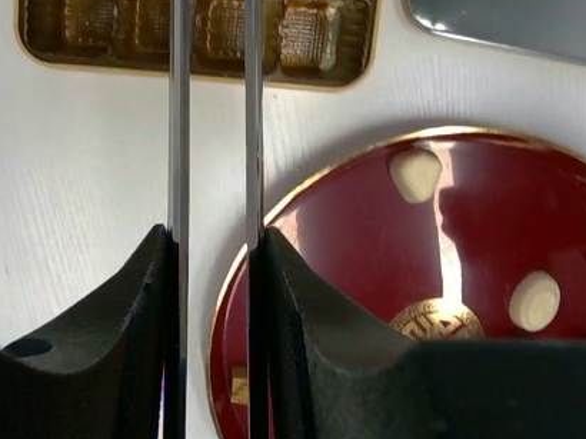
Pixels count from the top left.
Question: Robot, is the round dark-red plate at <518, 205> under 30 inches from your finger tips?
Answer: yep

